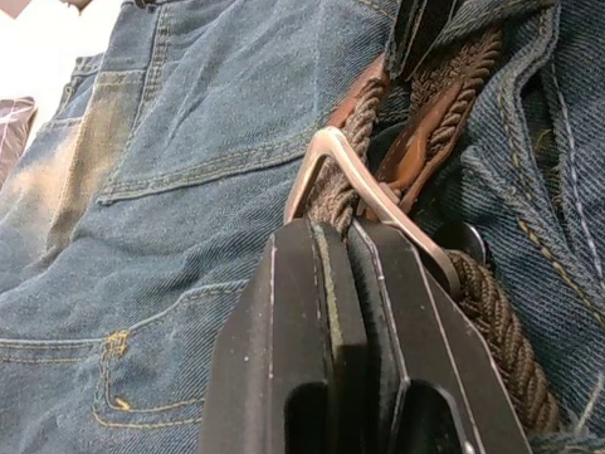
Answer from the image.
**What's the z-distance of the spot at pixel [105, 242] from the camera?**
That's 25.2 cm.

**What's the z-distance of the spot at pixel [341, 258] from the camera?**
That's 7.4 cm.

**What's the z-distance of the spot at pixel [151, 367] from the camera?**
That's 16.8 cm.

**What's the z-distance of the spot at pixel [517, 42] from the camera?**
That's 12.3 cm.

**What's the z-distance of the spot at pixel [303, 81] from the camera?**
That's 21.0 cm.

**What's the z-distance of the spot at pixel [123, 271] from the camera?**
That's 22.3 cm.

